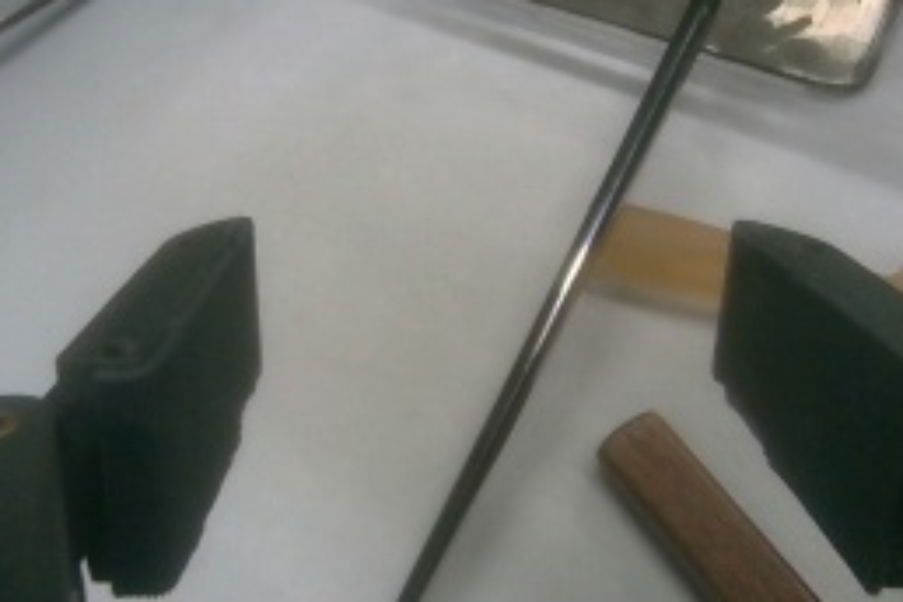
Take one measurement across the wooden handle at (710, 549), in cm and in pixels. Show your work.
Physical size ≈ 1.5 cm
Edge pixels: (687, 570), (745, 519)
Size in the image = √((745 − 687)² + (570 − 519)²) = 77 px
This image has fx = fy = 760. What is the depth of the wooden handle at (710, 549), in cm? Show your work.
Depth = focal length × physical size ÷ size in the image = 760 × 1.5 ÷ 77 = 14.8 cm
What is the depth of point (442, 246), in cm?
20.7
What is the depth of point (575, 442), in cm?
16.9
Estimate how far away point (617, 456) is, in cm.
15.6
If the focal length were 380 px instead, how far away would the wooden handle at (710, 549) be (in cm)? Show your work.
Depth = focal length × physical size ÷ size in the image = 380 × 1.5 ÷ 77 = 7.4 cm
